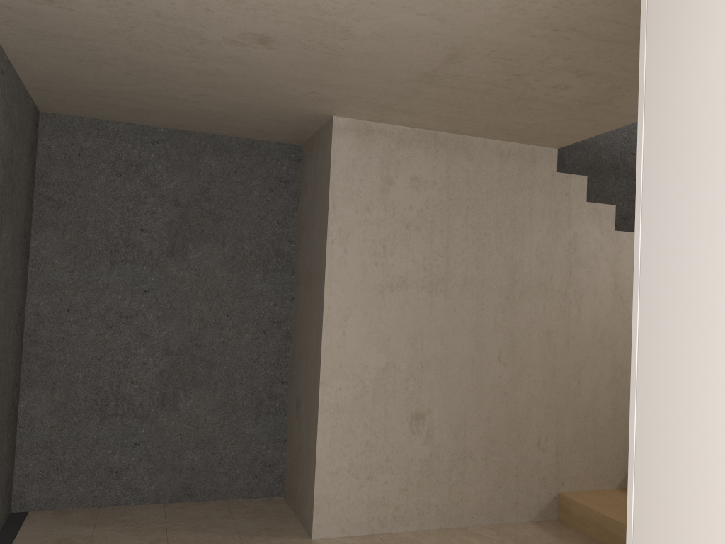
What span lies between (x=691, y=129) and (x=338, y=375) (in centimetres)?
268

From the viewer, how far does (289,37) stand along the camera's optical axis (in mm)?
2658

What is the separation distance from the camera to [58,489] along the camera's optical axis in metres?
3.95

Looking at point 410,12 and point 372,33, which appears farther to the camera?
point 372,33

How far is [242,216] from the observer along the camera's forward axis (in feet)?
14.3

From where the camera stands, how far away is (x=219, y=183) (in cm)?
433

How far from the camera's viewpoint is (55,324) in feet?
13.0

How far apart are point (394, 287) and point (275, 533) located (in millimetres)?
1627

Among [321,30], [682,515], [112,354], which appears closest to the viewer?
[682,515]

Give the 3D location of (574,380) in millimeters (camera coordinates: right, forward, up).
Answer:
(1446, 4281, -736)

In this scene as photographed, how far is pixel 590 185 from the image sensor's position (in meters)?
5.34

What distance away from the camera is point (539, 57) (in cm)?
275

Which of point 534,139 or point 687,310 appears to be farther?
point 534,139

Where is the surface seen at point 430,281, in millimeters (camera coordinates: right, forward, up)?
(425, 3950, -60)

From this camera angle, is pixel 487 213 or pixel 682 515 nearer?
pixel 682 515

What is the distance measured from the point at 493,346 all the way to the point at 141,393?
7.63 feet

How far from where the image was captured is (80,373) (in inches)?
158

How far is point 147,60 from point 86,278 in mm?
1650

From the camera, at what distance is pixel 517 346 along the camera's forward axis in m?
4.14

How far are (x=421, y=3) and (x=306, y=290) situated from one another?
2205mm

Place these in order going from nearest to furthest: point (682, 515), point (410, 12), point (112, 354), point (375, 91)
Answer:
point (682, 515)
point (410, 12)
point (375, 91)
point (112, 354)

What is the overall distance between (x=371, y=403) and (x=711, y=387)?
266cm

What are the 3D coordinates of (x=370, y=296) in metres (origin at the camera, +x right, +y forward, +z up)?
(0.05, 3.82, -0.15)
